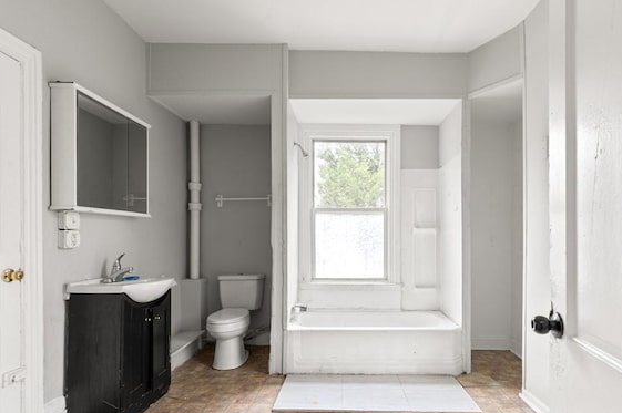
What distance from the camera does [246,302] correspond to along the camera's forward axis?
3.93m

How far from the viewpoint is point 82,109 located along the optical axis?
7.68 ft

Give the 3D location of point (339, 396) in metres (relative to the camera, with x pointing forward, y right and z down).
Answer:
(2.79, 0.19, 1.27)

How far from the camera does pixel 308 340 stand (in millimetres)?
3262

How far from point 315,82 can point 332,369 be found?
7.42ft

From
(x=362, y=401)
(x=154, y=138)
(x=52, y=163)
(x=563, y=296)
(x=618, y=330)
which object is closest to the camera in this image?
(x=618, y=330)

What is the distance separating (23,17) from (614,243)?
250 centimetres

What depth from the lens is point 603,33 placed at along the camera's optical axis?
80 cm

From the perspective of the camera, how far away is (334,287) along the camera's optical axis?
13.3 feet

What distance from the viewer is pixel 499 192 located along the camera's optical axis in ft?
13.1

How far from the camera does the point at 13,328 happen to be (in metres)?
1.94

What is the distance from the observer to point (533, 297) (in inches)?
109

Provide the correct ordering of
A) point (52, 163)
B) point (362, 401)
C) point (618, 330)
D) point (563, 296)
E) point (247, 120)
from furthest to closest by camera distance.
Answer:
point (247, 120), point (362, 401), point (52, 163), point (563, 296), point (618, 330)

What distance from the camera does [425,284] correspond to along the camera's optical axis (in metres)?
4.07

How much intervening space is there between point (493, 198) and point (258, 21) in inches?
103

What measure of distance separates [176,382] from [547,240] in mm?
2707

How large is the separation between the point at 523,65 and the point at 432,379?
2320 mm

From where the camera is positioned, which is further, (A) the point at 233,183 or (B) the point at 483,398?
(A) the point at 233,183

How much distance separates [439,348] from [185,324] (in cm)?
226

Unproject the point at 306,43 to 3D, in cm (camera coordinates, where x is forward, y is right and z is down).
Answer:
(328, -4, -125)

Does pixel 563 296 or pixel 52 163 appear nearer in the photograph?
pixel 563 296

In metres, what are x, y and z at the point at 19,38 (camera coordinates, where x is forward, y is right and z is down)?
(1.99, -1.38, -0.80)
